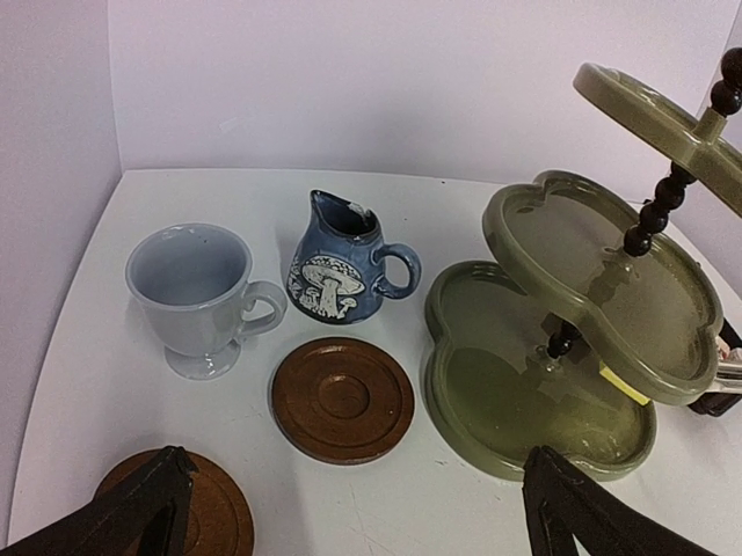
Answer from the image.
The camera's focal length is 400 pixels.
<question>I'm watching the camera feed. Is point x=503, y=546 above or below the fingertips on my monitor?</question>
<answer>Below.</answer>
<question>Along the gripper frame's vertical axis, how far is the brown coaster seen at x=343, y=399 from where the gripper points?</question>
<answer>Down by 126 mm.</answer>
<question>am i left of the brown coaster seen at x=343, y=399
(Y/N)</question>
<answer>N.</answer>
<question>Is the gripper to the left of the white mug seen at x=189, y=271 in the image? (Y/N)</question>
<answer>N.</answer>
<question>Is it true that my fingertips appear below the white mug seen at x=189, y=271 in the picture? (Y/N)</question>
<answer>Y.</answer>
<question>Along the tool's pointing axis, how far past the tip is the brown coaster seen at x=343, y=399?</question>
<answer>162 mm.</answer>
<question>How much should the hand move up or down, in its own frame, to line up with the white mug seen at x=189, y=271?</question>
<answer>Down by 35 mm.</answer>
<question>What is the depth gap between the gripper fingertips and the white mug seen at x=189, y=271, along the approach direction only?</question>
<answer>199 mm.</answer>
